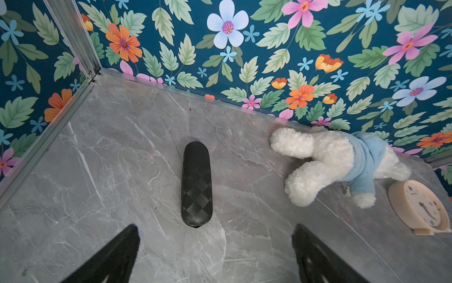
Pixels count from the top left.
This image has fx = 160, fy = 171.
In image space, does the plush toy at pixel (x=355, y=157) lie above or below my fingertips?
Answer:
In the shot, the plush toy at pixel (x=355, y=157) is above the fingertips.
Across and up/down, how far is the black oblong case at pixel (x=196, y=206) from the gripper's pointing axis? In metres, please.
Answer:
It's 0.040 m to the left and 0.147 m down.
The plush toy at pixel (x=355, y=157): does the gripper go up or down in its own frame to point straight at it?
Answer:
For pointing at the plush toy at pixel (x=355, y=157), the required vertical shift in gripper coordinates is down.
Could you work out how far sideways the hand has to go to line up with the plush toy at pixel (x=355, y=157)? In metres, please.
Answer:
Around 0.306 m to the right.
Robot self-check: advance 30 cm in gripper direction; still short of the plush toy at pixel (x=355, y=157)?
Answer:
No.
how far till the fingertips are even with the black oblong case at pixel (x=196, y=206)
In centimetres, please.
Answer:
Roughly 15.1 cm ahead of the tips.
